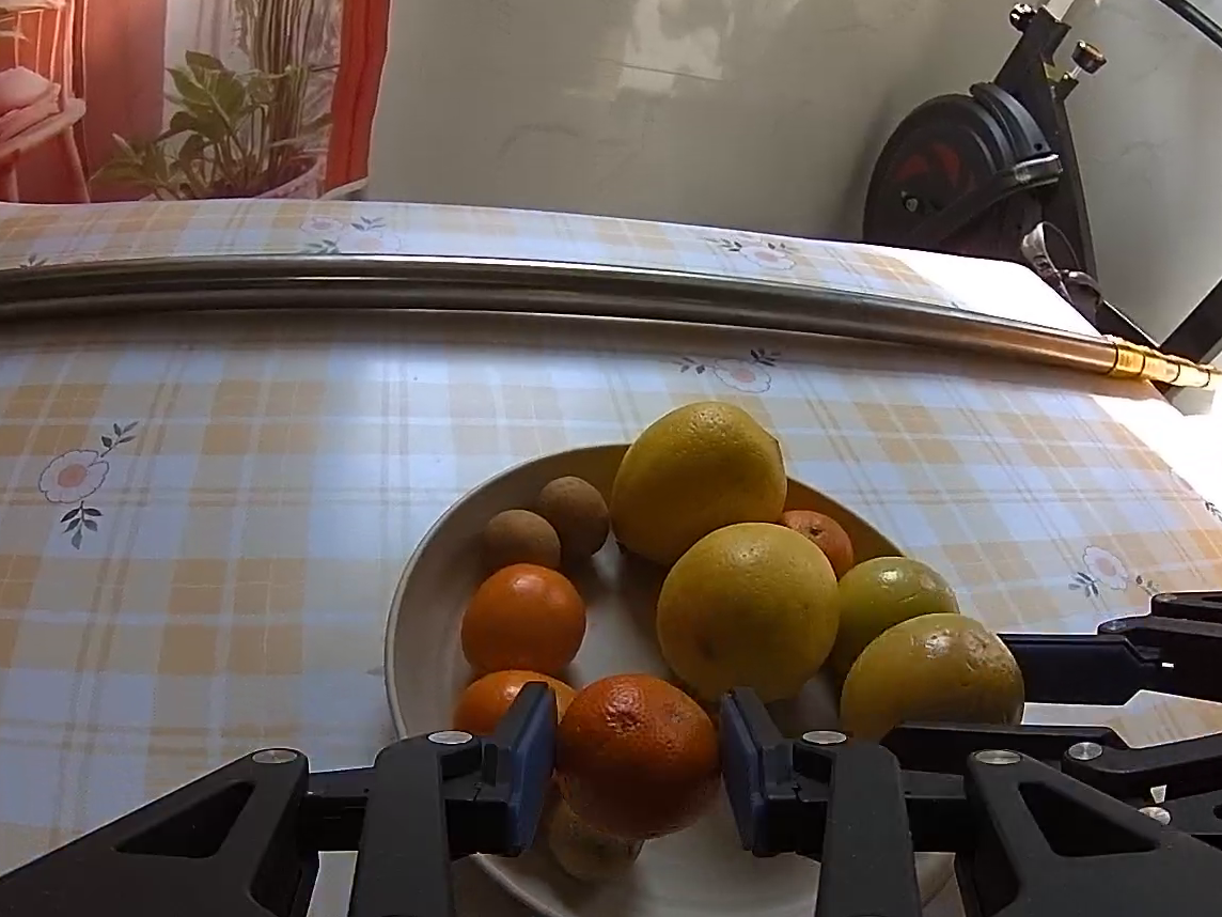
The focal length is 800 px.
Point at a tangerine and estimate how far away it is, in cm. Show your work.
Pixel: (527, 618)
Opposite edges: (463, 618), (585, 618)
Span in pixels = 585 - 463 = 122 px
Actual span ≈ 3.7 cm
Depth = focal length * actual span / span in pixels = 800 * 3.7 / 122 = 24.3 cm
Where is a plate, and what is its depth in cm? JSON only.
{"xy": [687, 877], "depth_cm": 20.6}
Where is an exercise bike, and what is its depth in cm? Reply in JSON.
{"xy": [977, 173], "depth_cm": 118.1}
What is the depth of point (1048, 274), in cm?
85.7
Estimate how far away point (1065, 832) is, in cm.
7.8
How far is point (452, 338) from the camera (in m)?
0.38
